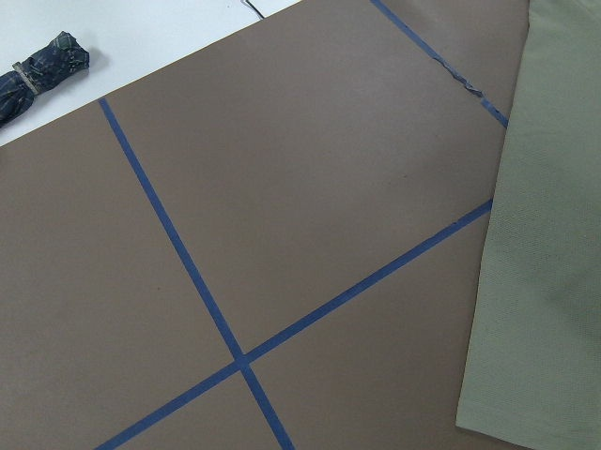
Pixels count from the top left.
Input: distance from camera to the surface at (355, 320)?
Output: About 43.4 centimetres.
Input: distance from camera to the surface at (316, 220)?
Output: About 48.3 centimetres.
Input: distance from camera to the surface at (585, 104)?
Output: About 52.3 centimetres.
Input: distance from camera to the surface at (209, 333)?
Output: About 43.8 centimetres.
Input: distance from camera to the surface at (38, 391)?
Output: About 42.4 centimetres.
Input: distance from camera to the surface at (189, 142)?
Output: About 53.9 centimetres.
